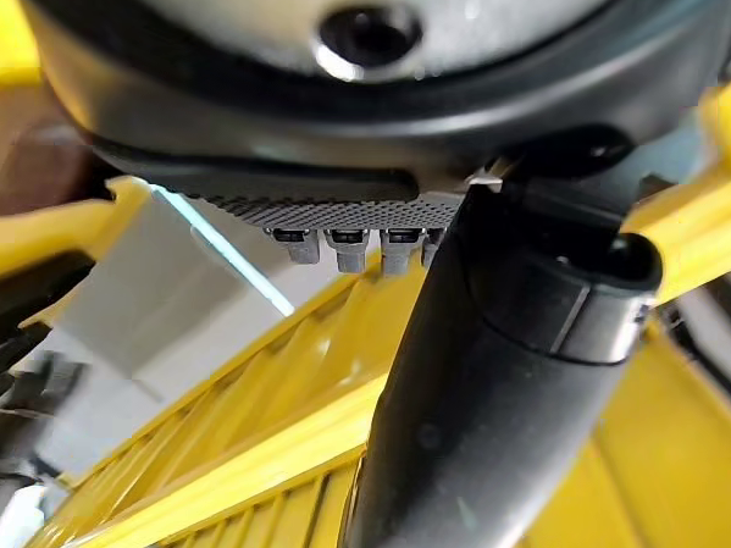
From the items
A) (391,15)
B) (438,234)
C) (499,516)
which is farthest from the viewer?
(438,234)

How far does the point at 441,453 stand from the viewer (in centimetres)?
6.5

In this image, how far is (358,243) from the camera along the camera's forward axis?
12.9cm

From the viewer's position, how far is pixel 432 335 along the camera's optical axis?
0.214ft

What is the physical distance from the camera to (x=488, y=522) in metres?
0.068

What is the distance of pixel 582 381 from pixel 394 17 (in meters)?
0.055

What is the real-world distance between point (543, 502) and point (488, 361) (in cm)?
3.4

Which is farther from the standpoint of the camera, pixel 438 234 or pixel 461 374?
pixel 438 234

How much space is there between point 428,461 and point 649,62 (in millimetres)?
68

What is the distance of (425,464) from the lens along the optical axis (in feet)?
0.221

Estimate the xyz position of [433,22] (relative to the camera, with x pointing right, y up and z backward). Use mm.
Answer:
(7, 27, -40)

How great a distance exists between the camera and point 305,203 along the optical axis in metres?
0.077

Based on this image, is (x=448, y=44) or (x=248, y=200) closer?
(x=448, y=44)

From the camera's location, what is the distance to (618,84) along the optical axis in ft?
0.139

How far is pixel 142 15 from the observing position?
0.045 meters

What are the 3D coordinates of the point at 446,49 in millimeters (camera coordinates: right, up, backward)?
(9, 25, -43)

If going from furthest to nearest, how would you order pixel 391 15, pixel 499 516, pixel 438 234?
pixel 438 234 → pixel 499 516 → pixel 391 15

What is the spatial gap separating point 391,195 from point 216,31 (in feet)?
0.112

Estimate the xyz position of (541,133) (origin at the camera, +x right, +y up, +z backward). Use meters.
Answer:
(0.023, 0.018, -0.049)

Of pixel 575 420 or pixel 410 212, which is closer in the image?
pixel 575 420

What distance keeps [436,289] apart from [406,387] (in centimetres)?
2.1

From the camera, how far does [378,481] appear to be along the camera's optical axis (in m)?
0.078
